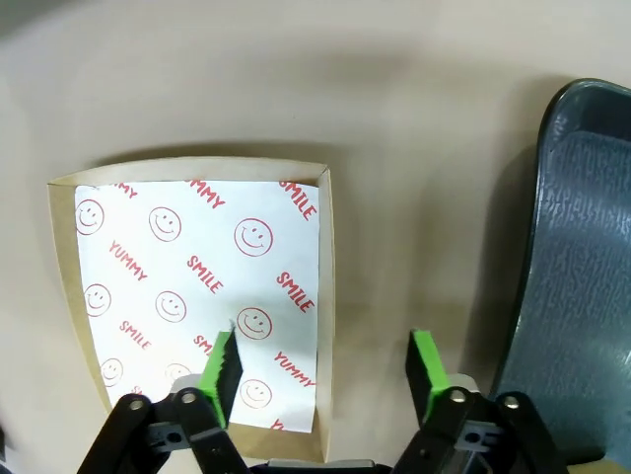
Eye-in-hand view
Need depth of the empty paper-lined box near <188, 257> from the camera.
(A) 4.8 cm (B) 2.6 cm (C) 16.0 cm (D) 8.8 cm
Answer: C
Is point <132, 230> nearer than 20 cm to the camera or not?
(A) No (B) Yes
Answer: B
So how far is point <575, 121> from the empty paper-lined box near <188, 257>?
(A) 8.7 cm (B) 38.3 cm (C) 18.3 cm
Answer: C
